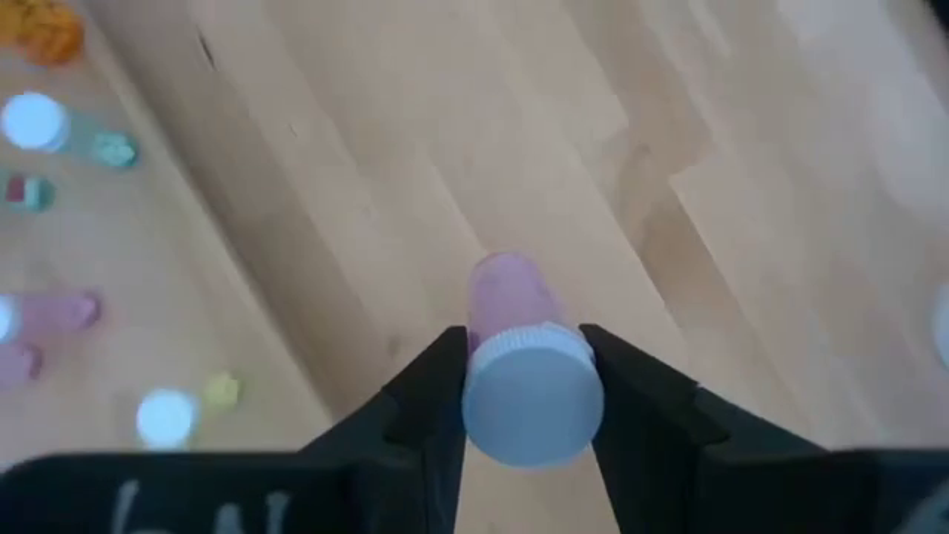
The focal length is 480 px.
Give me the signed offset of the small pink bottle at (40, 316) from the camera along each of the axes x right, y down, z forward, in millimetres.
Answer:
(-263, 32, 286)
